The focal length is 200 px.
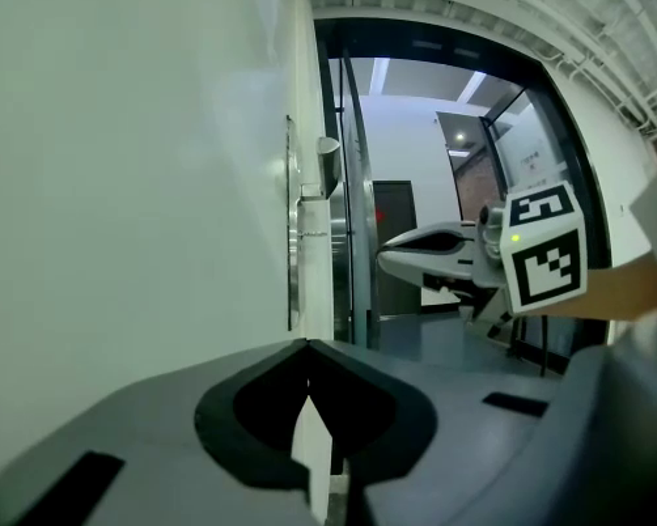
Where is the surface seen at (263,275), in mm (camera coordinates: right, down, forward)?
(-61, 13, 181)

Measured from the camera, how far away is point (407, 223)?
307.1cm

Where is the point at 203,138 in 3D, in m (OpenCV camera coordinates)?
(-0.068, -0.068, 0.082)

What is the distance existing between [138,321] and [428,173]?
3.833 m

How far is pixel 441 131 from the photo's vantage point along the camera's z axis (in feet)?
9.972

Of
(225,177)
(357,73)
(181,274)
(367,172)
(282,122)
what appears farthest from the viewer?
(357,73)

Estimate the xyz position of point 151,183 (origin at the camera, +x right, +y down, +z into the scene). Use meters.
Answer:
(-0.067, -0.029, 0.054)

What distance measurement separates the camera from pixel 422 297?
3063 millimetres

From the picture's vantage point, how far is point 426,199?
10.044 feet

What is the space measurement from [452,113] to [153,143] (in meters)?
4.933

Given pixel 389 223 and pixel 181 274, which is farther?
pixel 389 223

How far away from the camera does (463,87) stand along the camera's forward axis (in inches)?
103.27

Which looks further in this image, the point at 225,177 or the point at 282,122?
the point at 282,122

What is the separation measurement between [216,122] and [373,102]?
426.0 cm

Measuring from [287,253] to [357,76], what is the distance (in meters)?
4.127

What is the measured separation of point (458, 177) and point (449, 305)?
2.242 metres

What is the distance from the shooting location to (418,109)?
302.8cm

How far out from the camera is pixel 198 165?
8.1 centimetres

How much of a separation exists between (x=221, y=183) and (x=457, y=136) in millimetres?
4592

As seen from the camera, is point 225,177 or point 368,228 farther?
point 368,228

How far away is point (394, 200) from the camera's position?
307.0 cm

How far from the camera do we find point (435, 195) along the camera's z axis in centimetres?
305.9

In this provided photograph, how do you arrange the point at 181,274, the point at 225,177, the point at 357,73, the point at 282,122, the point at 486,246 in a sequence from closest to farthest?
the point at 181,274
the point at 225,177
the point at 486,246
the point at 282,122
the point at 357,73
